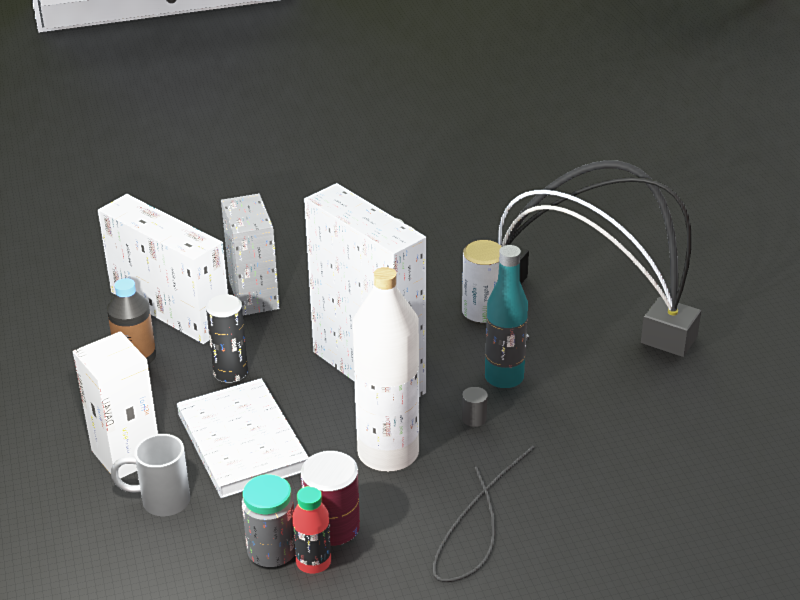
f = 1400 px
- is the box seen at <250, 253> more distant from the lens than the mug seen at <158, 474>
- Yes.
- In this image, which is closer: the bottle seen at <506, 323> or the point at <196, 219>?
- That would be the bottle seen at <506, 323>.
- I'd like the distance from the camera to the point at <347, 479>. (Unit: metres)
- 1.81 m, roughly.
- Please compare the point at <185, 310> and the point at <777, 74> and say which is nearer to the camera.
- The point at <185, 310>, it seems.
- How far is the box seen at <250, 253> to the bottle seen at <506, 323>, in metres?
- About 0.43 m, straight-line.
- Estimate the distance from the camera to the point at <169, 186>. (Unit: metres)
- 2.59 m or so.
